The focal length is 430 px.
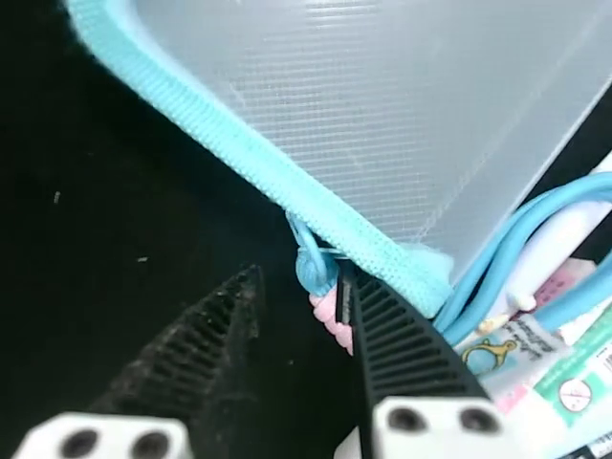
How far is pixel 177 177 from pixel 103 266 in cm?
3.3

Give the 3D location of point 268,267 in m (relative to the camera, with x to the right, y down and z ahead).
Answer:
(-0.010, 0.013, 0.131)

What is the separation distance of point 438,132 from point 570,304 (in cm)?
6.7

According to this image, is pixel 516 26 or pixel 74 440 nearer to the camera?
pixel 74 440

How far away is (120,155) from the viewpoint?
121mm

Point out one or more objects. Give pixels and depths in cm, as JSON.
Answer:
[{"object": "pouch", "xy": [382, 106], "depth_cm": 13.3}]

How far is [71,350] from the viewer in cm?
12.5

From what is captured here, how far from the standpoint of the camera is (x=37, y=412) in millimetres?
125

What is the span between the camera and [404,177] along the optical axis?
0.137m

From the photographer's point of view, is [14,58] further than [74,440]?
Yes

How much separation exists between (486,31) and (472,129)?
0.030 meters

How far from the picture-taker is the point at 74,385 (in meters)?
0.126

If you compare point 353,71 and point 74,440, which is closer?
point 74,440

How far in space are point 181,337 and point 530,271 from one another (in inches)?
4.34

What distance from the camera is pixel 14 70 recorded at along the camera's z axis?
0.377 feet

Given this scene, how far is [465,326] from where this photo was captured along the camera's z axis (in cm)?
13.9

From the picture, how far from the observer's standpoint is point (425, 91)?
135mm

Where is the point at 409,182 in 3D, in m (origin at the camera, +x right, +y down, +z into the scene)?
(0.035, -0.013, 0.137)
